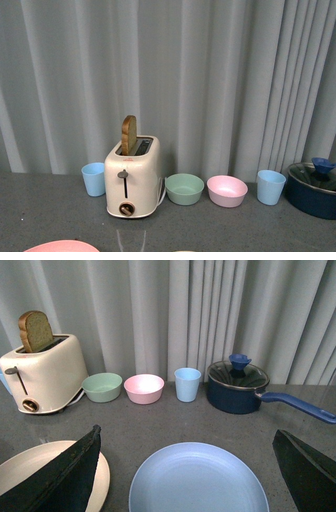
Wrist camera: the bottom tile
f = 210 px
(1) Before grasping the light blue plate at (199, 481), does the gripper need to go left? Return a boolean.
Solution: False
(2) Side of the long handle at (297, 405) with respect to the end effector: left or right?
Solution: Relative to the end effector, the long handle at (297, 405) falls on the right.
